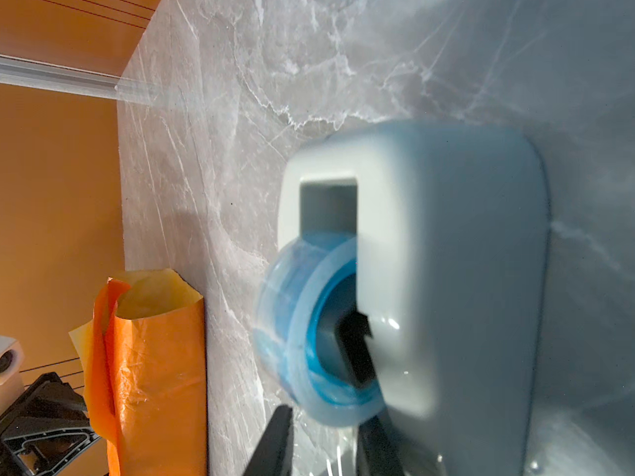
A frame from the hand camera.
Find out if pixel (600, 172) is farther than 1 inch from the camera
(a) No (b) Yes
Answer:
b
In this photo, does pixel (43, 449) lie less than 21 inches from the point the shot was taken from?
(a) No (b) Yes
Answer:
b
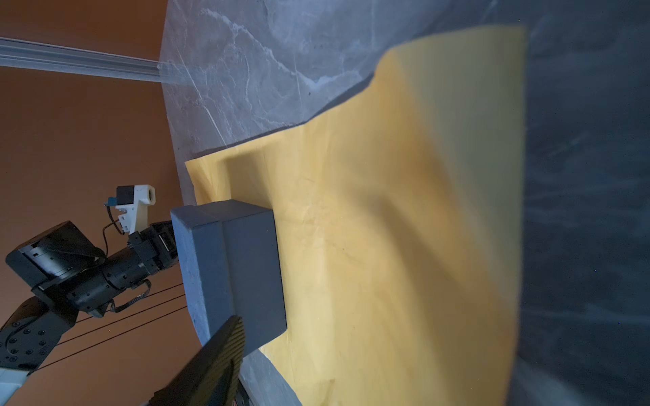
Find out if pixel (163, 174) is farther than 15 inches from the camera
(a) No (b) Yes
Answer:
b
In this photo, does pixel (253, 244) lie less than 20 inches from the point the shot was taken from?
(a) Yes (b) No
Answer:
a
